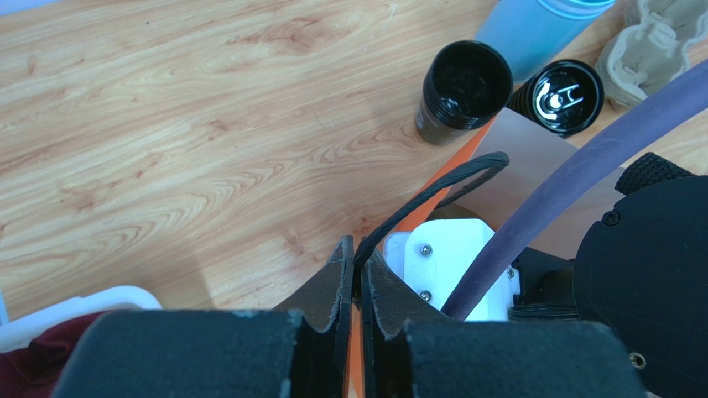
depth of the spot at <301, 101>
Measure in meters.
0.479 m.

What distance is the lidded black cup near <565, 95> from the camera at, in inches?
17.1 in.

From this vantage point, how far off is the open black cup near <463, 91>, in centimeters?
44.3 cm.

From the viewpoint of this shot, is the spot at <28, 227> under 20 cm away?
No.

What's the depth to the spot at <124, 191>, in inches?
17.2 in.

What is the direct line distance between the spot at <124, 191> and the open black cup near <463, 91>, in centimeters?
43.5 cm.

